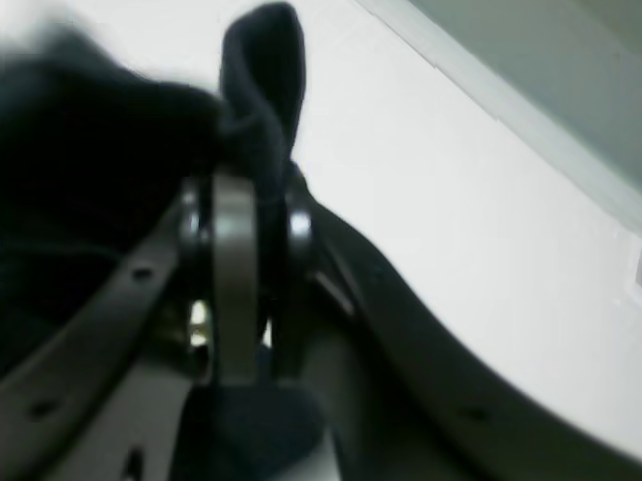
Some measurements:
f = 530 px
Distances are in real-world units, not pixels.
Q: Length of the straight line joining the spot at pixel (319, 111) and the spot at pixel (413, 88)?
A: Just about 4.4 inches.
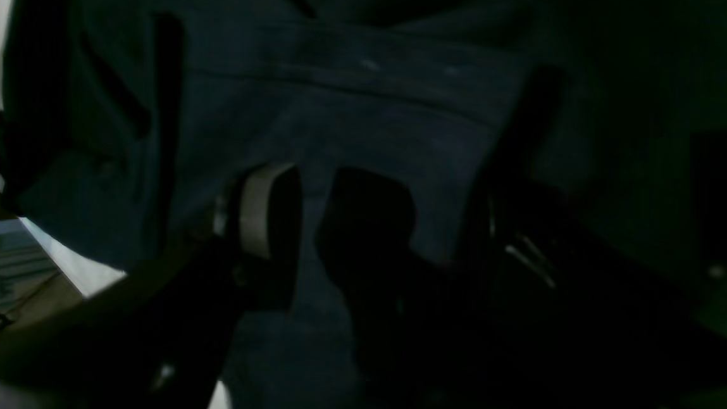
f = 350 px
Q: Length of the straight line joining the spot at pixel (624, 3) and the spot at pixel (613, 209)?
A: Just about 2.2 inches.
